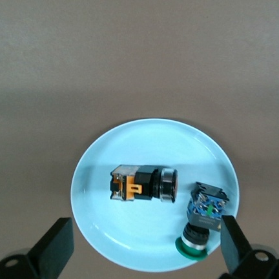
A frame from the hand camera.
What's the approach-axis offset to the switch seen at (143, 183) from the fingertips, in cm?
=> 8.3
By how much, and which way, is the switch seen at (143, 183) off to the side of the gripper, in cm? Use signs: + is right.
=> -1.1
